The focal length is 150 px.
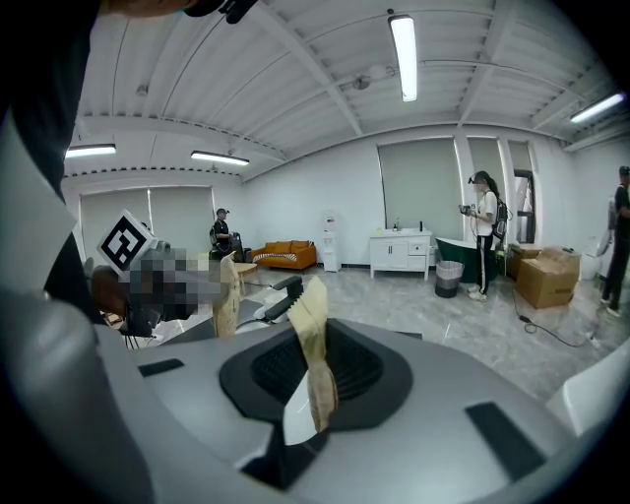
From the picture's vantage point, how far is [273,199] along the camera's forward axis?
12.944ft

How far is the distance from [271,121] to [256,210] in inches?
108.61

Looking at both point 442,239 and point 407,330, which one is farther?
point 442,239

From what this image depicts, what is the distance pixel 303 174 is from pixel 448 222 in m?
3.30

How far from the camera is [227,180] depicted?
3933mm

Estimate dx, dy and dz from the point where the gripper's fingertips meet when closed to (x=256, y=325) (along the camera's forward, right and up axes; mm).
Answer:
(419, -246, -252)

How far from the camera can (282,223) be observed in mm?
3956

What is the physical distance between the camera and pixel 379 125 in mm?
2197

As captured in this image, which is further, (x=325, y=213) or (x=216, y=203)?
(x=216, y=203)

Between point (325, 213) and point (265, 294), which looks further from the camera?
point (325, 213)

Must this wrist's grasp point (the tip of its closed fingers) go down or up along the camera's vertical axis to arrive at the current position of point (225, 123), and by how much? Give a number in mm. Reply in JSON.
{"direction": "up", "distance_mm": 2061}

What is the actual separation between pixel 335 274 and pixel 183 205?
4.23 m

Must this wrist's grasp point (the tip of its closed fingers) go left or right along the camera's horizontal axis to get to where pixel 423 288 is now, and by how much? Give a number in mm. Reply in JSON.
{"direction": "right", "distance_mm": 1534}

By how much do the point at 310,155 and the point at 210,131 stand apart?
86.31 inches

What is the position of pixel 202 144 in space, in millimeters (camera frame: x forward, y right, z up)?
(2069, -2279, 2019)

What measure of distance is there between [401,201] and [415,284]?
1.59 meters

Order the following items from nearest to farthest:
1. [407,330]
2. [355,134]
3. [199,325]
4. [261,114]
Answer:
[199,325]
[407,330]
[261,114]
[355,134]

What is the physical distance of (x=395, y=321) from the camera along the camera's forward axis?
4.602ft

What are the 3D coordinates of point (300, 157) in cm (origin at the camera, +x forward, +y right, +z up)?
(334.3, -48.1, 224.6)

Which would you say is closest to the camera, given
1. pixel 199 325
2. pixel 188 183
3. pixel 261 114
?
pixel 199 325

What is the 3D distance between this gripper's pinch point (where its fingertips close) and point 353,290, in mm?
2260

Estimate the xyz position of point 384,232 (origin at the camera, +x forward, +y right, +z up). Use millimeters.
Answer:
(2576, 1170, 285)

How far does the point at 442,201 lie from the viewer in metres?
2.24

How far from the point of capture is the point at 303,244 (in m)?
3.58

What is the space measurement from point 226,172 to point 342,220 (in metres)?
3.76

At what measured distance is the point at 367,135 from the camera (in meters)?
2.38

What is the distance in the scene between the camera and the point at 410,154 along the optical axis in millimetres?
2315
